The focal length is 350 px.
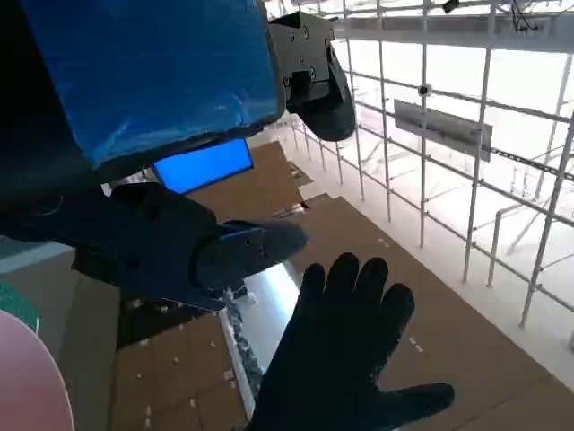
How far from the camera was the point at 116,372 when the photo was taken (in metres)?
2.38

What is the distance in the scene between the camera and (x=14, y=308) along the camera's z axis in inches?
19.52

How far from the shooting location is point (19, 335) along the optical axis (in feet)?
1.04

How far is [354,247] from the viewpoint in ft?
10.39

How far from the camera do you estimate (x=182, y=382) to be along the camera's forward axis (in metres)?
2.21
